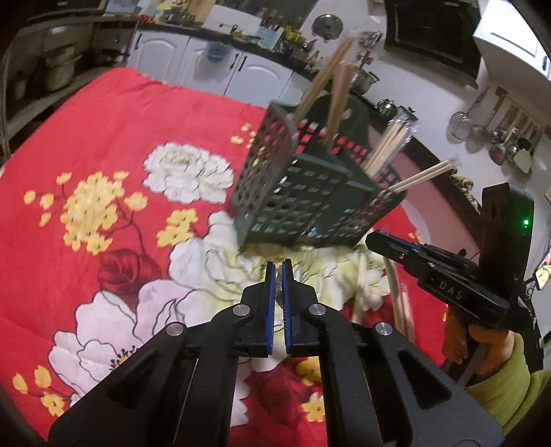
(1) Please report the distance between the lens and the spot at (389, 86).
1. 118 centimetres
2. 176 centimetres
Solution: 1.
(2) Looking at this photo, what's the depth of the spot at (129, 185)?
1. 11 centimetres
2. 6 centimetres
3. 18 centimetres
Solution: 3.
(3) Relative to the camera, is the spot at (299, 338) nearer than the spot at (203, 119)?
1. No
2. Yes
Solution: 2.
